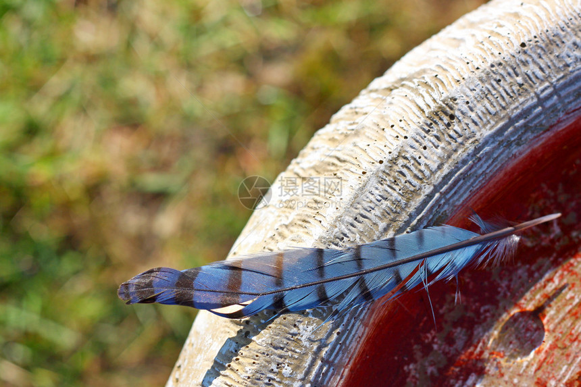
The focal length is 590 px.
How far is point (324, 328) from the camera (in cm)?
15.4
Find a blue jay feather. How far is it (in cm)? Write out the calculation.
Position in the image: (327, 271)
Endpoints: (121, 298), (557, 217)
Size in pixels = sqrt((557 - 121)**2 + (298 - 217)**2) = 443 px
True size ~ 12.0 cm
Depth = focal length * true size / size in pixels = 590 * 12.0 / 443 = 16.0 cm
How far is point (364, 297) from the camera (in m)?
0.158
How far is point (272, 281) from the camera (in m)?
0.160
